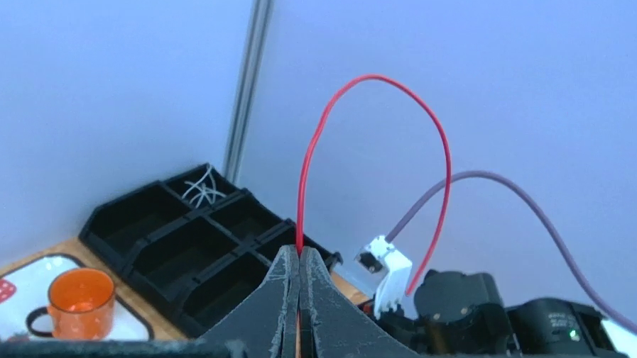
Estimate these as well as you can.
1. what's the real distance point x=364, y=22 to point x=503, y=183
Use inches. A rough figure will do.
14 in.
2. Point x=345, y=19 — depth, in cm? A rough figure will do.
85 cm.
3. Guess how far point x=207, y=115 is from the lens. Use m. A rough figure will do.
0.97 m.
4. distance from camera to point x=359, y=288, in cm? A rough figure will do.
101 cm.
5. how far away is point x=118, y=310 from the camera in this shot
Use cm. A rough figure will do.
73 cm.
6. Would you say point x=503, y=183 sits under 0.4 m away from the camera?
No.
